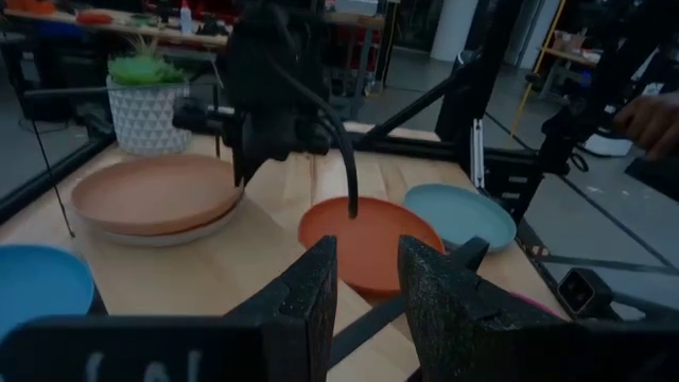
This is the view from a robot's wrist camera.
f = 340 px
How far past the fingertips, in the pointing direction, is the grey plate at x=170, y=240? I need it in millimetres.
Approx. 235 millimetres
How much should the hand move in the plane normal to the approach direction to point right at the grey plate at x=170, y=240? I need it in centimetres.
Left by 19.7 centimetres, then down by 11.8 centimetres
